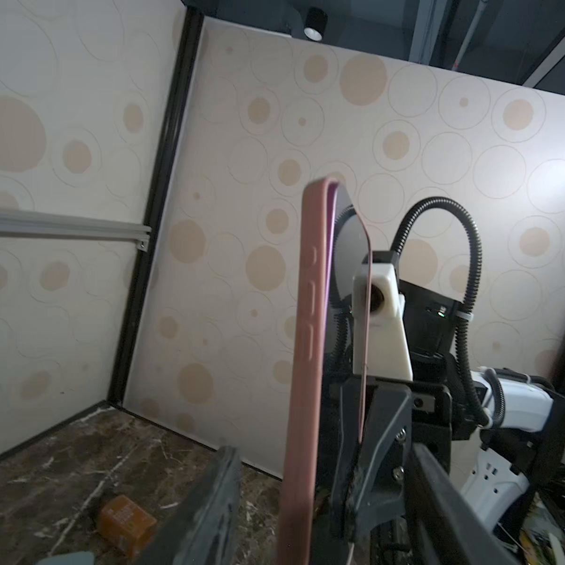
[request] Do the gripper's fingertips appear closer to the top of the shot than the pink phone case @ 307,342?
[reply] No.
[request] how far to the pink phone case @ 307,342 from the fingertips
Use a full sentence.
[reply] From the fingertips, the distance to the pink phone case @ 307,342 comes to 1.4 in.
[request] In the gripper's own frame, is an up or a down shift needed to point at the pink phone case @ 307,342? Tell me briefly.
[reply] It's up.
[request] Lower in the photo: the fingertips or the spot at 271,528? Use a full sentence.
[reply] The spot at 271,528 is lower in the photo.
